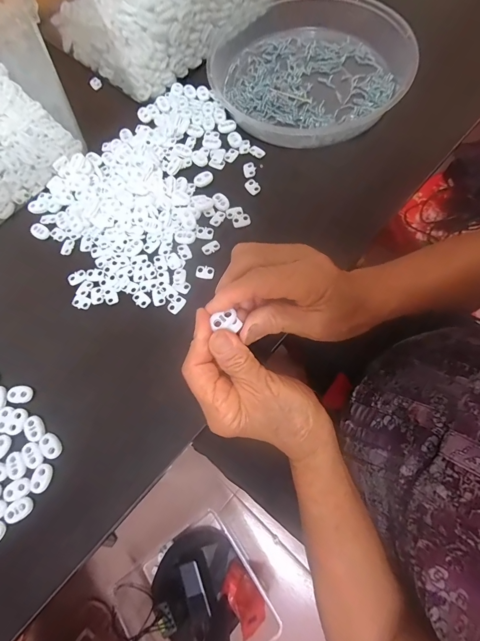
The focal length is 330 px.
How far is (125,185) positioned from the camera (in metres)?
0.362

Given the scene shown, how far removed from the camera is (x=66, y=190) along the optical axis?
372 millimetres

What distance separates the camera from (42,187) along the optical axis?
0.380 metres

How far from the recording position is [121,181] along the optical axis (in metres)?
0.367

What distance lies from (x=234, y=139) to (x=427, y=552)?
43.0 cm

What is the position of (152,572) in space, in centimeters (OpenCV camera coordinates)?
(-24.0, 68.6, 89.1)

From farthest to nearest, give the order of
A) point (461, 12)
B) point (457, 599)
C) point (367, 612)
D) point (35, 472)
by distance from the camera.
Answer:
point (461, 12)
point (35, 472)
point (367, 612)
point (457, 599)

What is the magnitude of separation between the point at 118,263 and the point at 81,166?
0.442 feet

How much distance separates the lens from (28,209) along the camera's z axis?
0.372 meters

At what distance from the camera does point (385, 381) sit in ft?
1.204

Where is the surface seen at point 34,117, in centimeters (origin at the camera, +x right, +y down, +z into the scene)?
(-25.4, -25.0, 40.3)

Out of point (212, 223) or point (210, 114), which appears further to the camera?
point (210, 114)

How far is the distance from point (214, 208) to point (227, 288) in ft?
0.529

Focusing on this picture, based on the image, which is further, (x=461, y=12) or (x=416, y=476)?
(x=461, y=12)

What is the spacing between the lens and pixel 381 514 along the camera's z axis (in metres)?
0.312

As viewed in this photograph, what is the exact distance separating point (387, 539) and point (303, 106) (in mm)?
475

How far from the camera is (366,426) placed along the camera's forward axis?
1.154 ft

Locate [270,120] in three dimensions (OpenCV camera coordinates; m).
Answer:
(0.037, -0.240, 0.393)

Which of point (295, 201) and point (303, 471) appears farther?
point (295, 201)

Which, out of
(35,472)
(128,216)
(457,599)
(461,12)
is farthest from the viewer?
(461,12)

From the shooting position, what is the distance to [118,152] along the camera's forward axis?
386 millimetres

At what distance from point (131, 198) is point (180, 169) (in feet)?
0.224

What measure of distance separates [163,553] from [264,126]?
1.028m
